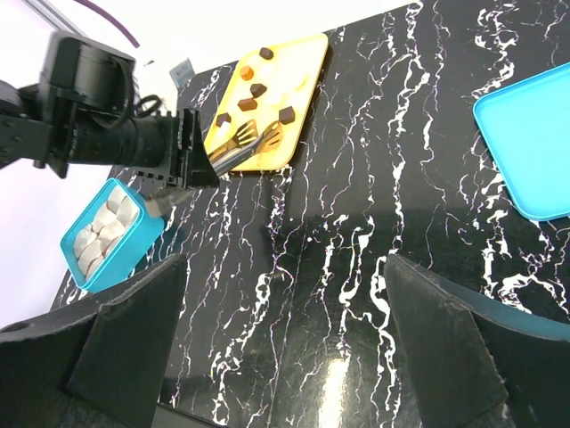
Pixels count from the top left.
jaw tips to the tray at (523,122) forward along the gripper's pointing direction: 11 inches
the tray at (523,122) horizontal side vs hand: right
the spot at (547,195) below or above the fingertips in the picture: above
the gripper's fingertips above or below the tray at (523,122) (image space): below
